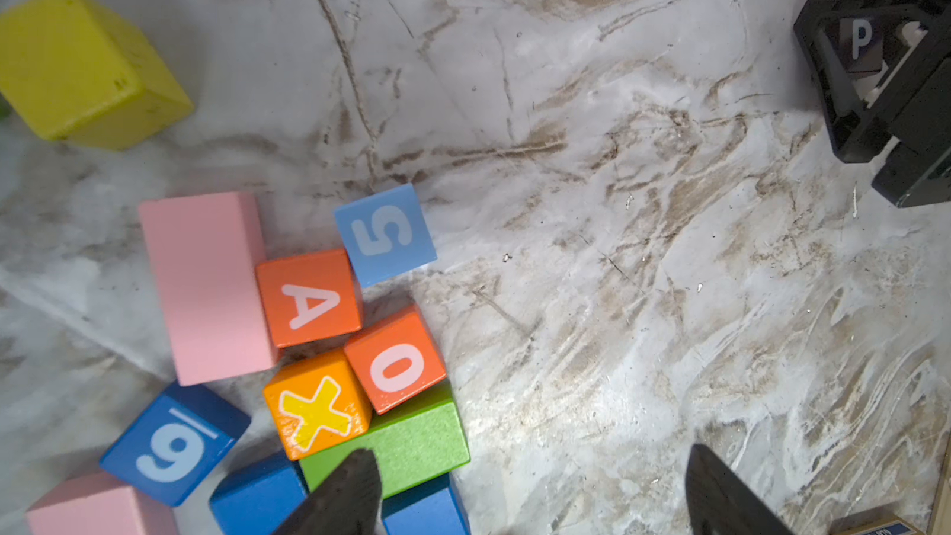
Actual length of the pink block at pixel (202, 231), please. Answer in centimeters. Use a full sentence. A ruler laid along the pink block at pixel (202, 231) would read about 5.9 cm.
